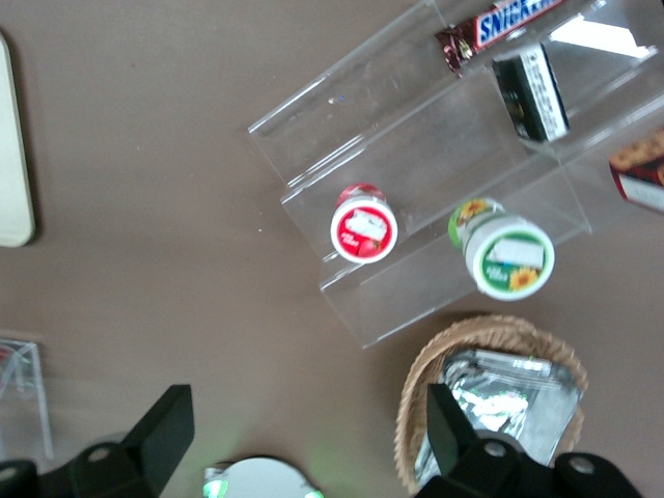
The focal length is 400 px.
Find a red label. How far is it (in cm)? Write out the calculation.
Pixel: (365, 228)
Endpoints: (346, 213), (382, 250)
Span in pixels = √((382 - 346)² + (250 - 213)²) = 52 px
True span ≈ 4.3 cm
Depth = focal length × true span / span in pixels = 400 × 4.3 / 52 = 33.1 cm
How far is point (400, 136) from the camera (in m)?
0.456
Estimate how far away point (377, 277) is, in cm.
50.7
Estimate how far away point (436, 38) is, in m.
0.425
